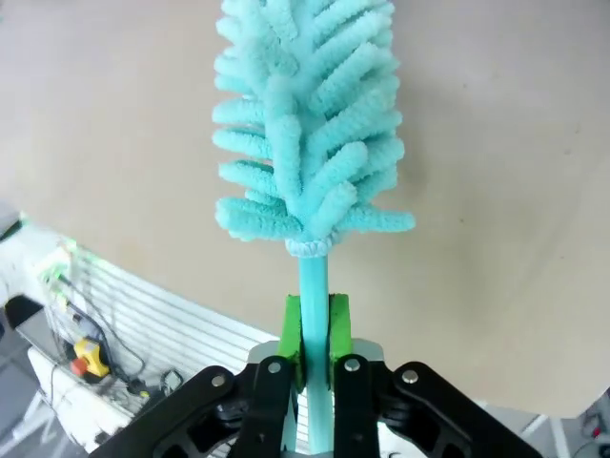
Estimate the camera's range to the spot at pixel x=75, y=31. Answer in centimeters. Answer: I'd estimate 27 cm.
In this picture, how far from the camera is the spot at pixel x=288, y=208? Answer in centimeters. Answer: 11 cm, roughly.
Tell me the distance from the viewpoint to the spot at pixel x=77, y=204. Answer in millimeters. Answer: The spot at pixel x=77, y=204 sits about 363 mm away.
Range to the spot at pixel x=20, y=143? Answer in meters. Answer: 0.36 m.
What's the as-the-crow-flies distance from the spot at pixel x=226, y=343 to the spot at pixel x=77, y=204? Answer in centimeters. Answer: They're about 35 cm apart.
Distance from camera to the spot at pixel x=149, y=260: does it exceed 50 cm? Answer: no
